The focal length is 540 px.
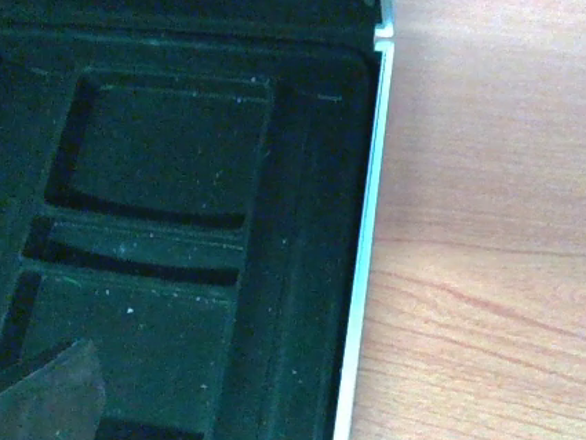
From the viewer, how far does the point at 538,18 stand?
0.837 ft

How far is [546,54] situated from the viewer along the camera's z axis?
0.821 feet

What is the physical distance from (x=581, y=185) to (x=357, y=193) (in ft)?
0.337

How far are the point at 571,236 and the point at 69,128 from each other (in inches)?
9.36

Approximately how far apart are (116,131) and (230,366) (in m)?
0.126

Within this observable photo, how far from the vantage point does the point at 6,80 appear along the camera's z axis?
27.4cm

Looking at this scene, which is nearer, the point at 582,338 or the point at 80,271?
the point at 582,338

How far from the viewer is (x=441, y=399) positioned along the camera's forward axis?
8.83 inches

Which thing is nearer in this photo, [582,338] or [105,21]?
[582,338]

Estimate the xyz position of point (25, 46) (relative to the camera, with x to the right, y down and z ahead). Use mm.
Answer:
(-128, -84, 265)

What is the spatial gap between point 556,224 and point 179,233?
168 millimetres

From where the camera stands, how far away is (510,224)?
0.772 ft

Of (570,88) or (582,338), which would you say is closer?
(582,338)

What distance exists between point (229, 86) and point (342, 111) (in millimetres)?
56

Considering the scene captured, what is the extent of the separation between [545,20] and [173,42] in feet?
0.598

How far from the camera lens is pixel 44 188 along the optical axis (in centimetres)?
25.7

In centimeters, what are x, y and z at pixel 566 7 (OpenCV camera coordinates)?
(13.8, -10.7, 25.4)

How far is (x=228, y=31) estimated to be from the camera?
0.790ft

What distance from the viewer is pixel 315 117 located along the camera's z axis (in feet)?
0.825

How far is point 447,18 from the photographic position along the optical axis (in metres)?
0.264

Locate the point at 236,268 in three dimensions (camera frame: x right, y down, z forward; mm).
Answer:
(-24, 21, 245)
